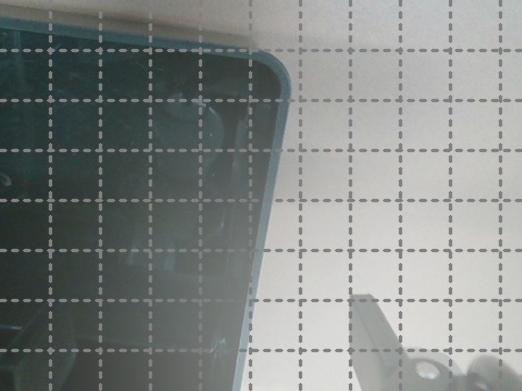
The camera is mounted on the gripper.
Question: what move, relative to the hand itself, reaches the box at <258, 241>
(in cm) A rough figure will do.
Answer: Right 2 centimetres, up 1 centimetre, forward 4 centimetres.

